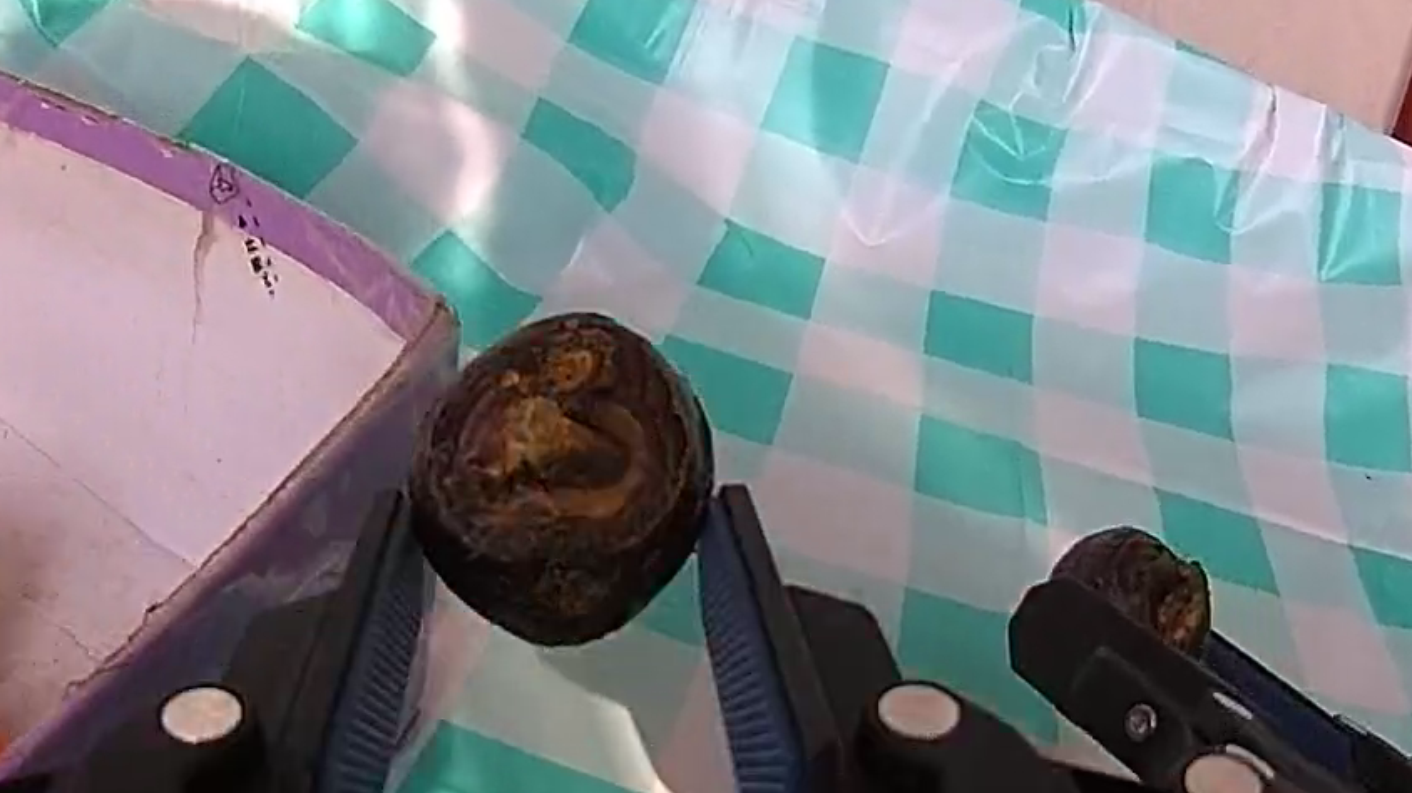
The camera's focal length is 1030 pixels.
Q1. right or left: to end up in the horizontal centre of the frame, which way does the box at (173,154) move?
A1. right

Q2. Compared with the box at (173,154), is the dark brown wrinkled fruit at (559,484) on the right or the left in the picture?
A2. right

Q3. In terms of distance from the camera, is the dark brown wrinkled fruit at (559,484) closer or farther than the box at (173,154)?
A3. closer

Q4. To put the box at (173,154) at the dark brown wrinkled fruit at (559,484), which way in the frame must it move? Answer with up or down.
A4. down

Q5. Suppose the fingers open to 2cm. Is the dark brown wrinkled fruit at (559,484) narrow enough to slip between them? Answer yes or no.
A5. no

